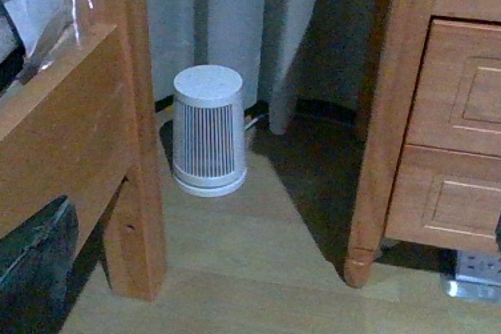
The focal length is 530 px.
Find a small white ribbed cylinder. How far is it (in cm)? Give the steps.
Pixel: (209, 128)
Edge pixels: (173, 131), (245, 131)
Size in pixels = 245 - 173 = 72 px
Physical size: about 11.8 cm
Distance = focal length * physical size / size in pixels = 530 * 11.8 / 72 = 86.9 cm
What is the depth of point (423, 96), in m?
0.508
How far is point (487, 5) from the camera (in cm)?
46.2
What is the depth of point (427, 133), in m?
0.529
